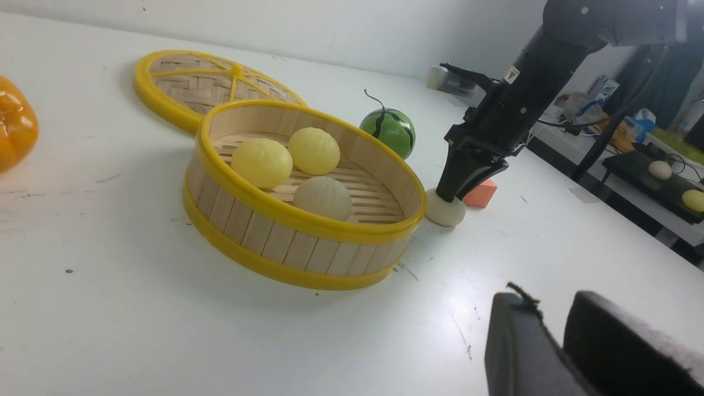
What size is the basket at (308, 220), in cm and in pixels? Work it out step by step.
Physical size ≈ 20.0 cm
Opposite edges: (192, 157), (410, 237)
Apparent size = sqrt((410 - 192)^2 + (237 - 157)^2) = 232 px
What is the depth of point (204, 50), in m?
0.77
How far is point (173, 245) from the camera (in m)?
0.39
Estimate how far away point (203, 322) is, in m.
0.34
